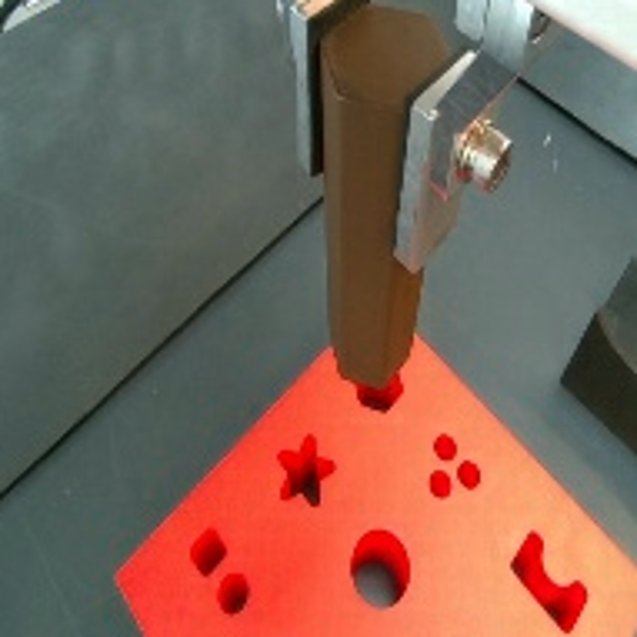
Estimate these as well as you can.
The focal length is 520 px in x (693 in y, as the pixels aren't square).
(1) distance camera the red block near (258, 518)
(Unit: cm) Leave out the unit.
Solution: 33.2
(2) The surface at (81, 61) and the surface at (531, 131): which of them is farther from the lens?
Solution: surface at (531, 131)
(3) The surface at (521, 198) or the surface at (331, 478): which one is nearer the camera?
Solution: surface at (331, 478)
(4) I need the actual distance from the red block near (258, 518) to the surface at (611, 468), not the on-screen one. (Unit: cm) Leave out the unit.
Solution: 26.8
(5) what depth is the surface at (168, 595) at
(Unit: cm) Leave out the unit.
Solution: 31.3
